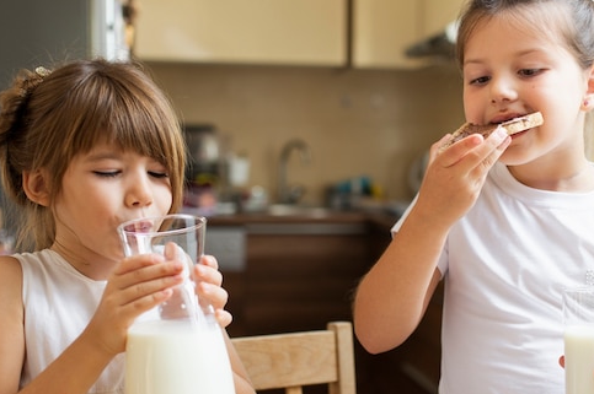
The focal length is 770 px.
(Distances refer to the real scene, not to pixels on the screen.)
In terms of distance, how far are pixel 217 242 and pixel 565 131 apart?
2.27 metres

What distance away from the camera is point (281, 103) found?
3.79 metres

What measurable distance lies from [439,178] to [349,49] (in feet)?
9.07

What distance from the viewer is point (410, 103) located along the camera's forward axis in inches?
154

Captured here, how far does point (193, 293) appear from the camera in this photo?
70cm

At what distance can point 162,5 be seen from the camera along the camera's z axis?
3357 millimetres

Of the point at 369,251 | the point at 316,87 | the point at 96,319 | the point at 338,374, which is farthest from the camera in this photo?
the point at 316,87

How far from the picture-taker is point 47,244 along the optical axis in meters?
1.03

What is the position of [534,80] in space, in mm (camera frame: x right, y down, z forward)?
(288, -142, 934)

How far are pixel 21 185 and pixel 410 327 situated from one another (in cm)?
54

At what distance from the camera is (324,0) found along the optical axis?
11.5 ft

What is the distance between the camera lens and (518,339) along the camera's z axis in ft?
3.20

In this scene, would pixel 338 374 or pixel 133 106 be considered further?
pixel 338 374

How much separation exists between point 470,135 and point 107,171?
1.37 feet

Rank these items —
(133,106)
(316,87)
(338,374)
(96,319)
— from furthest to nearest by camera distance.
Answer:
(316,87), (338,374), (133,106), (96,319)

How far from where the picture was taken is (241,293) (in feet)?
10.4

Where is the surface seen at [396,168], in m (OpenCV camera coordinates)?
(0.51, -0.14, 3.90)

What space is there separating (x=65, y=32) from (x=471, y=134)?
3.97 feet

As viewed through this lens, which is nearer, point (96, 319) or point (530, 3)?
point (96, 319)

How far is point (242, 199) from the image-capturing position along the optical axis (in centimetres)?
363

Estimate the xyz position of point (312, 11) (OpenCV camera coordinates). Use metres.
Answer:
(0.07, -0.85, 3.50)

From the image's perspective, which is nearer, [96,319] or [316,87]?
[96,319]

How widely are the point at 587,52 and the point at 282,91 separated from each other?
2.83m
